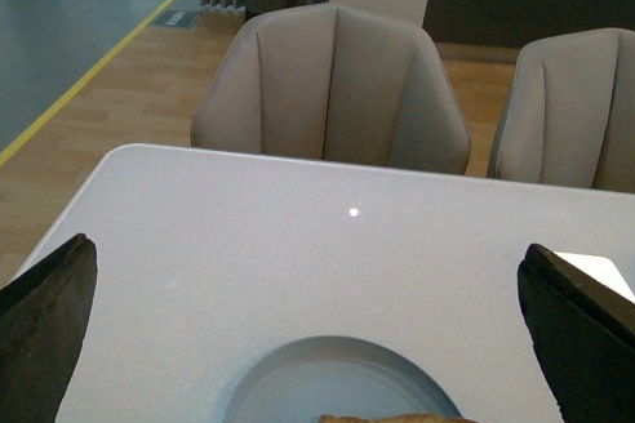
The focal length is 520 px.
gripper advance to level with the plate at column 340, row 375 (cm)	22.3
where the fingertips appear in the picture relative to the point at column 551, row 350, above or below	above
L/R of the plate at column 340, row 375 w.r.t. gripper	right
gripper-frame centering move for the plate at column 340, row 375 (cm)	right: 6.8, down: 34.7
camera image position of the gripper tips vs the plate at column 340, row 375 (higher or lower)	higher
